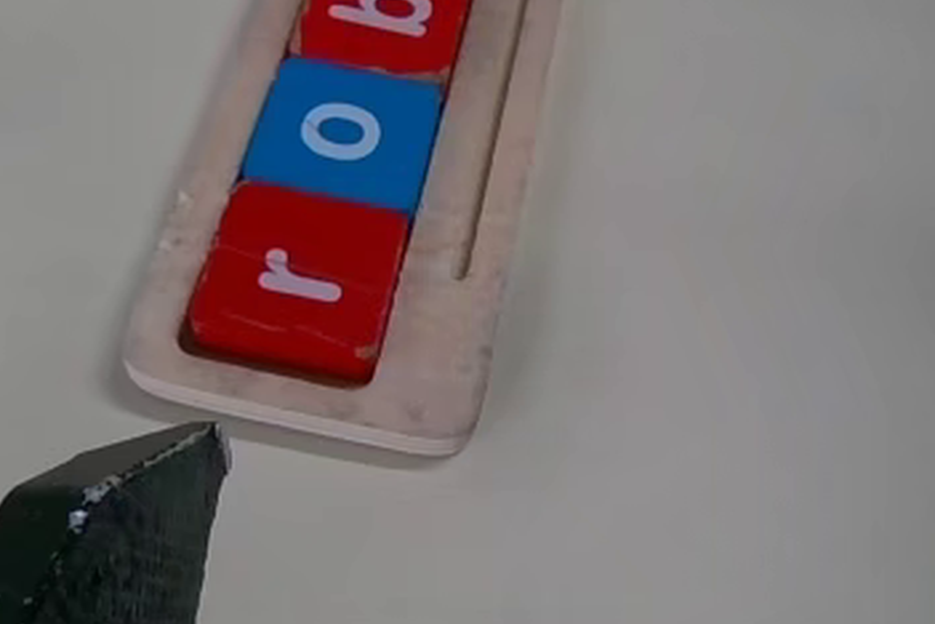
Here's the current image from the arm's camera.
Compared with the left side of the image, does the right side show more or less of the block located at column 299, row 270?
a. more
b. less
Answer: b
To get the block located at column 299, row 270 out of the picture by the shortest sideways route, do I slide it left or right?
a. right
b. left
Answer: b
